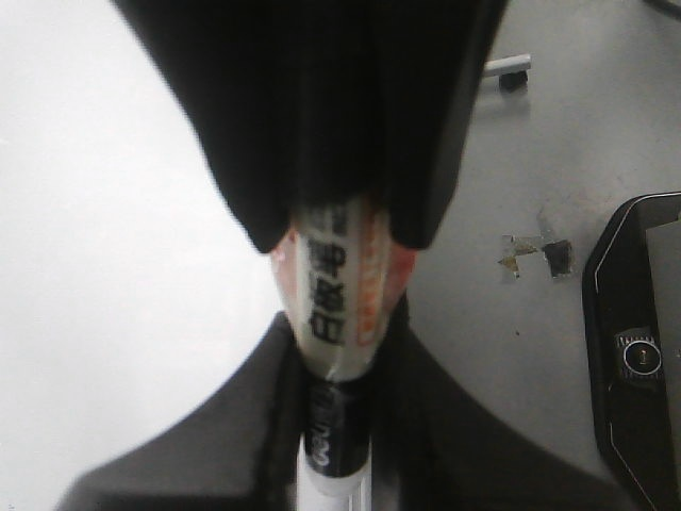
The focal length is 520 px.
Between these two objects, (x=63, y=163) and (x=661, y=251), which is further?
(x=661, y=251)

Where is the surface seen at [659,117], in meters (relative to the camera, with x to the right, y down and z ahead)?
(0.601, -0.216, 0.996)

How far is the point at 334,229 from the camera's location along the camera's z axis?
0.079 meters

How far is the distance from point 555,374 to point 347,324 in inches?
38.95

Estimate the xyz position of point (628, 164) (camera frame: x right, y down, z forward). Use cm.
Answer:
(54.4, -12.8, 99.7)

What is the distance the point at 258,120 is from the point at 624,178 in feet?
3.545

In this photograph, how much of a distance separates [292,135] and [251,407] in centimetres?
4.1

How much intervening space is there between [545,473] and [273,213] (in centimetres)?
4.9

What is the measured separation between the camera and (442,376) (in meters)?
0.090

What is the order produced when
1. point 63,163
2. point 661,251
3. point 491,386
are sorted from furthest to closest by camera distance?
point 491,386
point 661,251
point 63,163

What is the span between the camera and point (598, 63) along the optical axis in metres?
1.063

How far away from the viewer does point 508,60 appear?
1.038 m

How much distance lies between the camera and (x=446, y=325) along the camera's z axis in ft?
3.502

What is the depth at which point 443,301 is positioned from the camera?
1.080 meters

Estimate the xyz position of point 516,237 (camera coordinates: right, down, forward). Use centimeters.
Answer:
(35.0, 1.2, 104.6)

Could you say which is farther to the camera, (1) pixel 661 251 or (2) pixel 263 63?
(1) pixel 661 251

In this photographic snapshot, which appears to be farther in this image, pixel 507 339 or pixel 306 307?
pixel 507 339

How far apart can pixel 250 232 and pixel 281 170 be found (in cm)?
1.1

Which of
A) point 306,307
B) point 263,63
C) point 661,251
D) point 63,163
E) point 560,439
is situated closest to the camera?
point 263,63

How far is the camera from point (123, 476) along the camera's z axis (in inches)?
2.36

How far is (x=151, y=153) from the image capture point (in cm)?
33.7

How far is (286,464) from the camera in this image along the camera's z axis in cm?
7.6

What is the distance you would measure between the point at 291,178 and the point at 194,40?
2.4 cm
